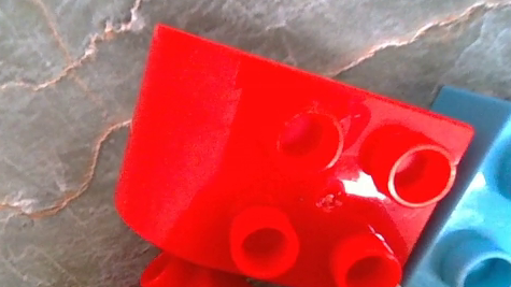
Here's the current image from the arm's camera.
Q1. With the gripper opened to 7 cm, will the bright red lego brick located at [268, 170] fit between the fingers? Write 1 for yes and 0 for no.
A1. 1

Q2. What's the range from the camera to the bright red lego brick located at [268, 170]? Answer in a sentence.
A2. The bright red lego brick located at [268, 170] has a depth from the camera of 6.0 cm.

Q3. Next, the distance between the small light blue brick located at [483, 253] and the bright red lego brick located at [268, 170]. Answer in a sentence.
A3. A string stretched from the small light blue brick located at [483, 253] to the bright red lego brick located at [268, 170] would measure 3.4 cm.

